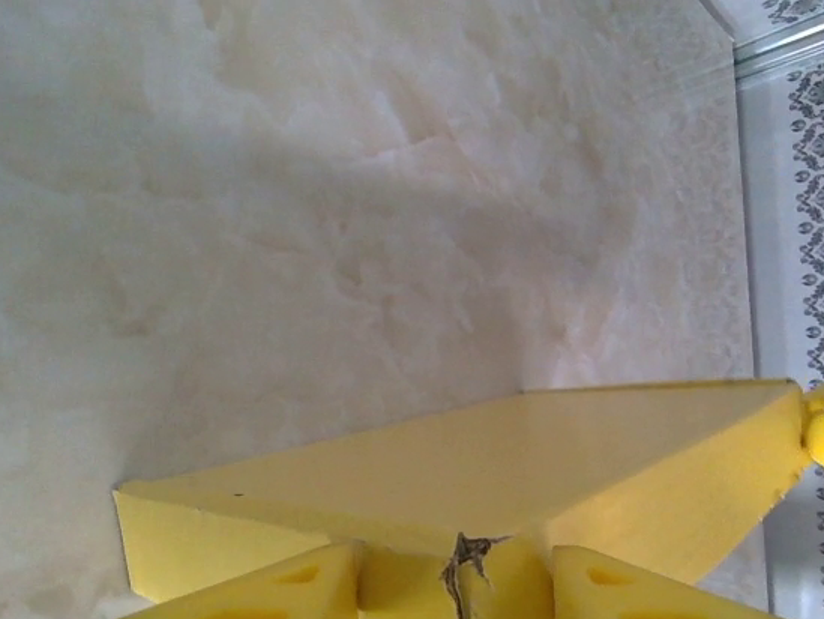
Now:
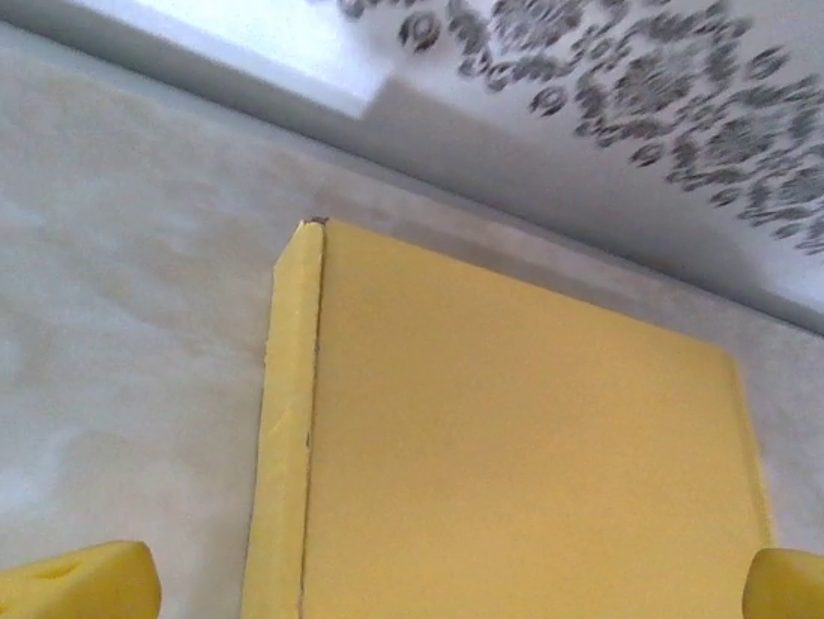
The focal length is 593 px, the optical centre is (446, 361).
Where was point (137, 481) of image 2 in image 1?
out of view
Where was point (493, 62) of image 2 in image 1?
out of view
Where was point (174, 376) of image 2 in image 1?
out of view
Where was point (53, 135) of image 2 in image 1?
out of view
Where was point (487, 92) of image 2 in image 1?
out of view
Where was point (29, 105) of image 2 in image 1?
out of view
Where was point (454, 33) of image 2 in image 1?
out of view
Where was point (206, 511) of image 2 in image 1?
out of view
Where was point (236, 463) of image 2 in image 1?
out of view
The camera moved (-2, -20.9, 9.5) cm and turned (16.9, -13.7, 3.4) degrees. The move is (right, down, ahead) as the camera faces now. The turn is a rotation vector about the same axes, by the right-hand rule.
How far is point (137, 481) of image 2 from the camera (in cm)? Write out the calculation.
Same point in image 1: out of view, so can't triangulate
Depth ~ 14.9 cm
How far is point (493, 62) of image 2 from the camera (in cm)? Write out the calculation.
Same point in image 1: out of view, so can't triangulate
Depth ~ 21.2 cm
